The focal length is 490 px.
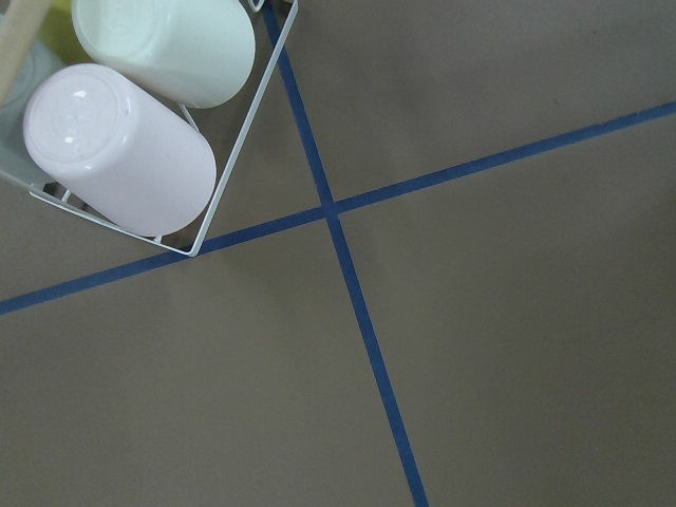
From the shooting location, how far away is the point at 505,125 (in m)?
0.401

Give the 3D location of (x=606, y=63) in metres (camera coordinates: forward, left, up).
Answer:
(0.409, -0.224, 0.161)

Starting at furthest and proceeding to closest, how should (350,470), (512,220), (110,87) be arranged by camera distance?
(512,220), (350,470), (110,87)

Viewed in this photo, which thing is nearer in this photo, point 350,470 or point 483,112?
point 350,470

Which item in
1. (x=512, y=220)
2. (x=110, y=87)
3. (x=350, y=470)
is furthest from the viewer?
(x=512, y=220)

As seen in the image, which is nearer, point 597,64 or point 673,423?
point 673,423

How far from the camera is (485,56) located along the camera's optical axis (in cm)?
40.7

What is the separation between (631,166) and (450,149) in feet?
0.488

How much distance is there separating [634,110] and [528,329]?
0.204 metres

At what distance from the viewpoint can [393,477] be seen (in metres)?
0.367

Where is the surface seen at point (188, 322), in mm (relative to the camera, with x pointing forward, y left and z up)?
(376, 115, -51)

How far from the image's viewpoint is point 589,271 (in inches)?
15.30

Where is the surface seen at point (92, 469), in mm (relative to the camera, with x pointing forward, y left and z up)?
(362, 182, -157)

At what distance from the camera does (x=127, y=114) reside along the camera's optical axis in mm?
227

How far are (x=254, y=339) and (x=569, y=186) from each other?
0.279 metres

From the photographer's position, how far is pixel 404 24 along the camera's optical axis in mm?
408

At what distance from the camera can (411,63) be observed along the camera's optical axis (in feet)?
1.327

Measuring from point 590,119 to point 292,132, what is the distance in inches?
9.66

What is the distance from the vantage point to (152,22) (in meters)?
0.238

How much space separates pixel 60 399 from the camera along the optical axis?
0.367 metres

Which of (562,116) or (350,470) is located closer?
(350,470)

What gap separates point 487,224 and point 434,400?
0.472 feet

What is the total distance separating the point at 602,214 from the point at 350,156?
208mm
